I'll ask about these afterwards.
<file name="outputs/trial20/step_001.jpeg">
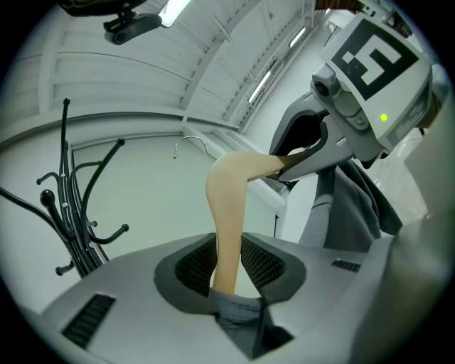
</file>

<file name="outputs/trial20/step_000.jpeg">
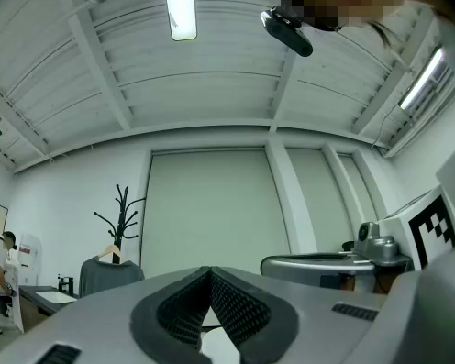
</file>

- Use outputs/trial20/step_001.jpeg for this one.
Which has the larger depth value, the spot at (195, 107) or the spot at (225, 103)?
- the spot at (225, 103)
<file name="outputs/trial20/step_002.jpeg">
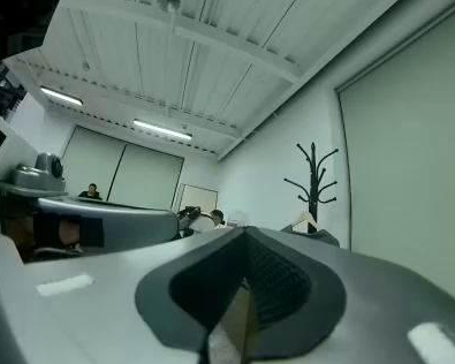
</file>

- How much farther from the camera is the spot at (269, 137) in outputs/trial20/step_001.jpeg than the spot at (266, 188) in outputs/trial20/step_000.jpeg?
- 2.30 metres
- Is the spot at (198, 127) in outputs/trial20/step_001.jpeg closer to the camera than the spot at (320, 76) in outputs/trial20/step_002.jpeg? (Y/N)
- N
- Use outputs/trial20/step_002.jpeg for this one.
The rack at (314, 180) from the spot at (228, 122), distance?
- approx. 2.64 metres
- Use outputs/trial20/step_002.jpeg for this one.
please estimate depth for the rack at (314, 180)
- approx. 1.04 metres
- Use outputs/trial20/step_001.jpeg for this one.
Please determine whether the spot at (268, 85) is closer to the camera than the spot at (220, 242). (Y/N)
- N
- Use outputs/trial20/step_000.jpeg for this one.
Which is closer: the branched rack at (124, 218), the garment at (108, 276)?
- the garment
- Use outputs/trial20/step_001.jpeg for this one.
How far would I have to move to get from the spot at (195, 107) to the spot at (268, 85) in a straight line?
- approx. 3.34 metres
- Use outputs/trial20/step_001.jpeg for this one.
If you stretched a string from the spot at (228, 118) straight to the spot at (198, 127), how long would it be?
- approx. 1.44 metres
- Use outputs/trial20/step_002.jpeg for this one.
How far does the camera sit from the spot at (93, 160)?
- approx. 4.45 metres
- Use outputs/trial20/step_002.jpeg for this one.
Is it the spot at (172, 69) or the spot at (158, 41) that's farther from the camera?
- the spot at (172, 69)
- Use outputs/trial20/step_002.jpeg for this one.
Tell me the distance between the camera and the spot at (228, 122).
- approx. 3.33 metres
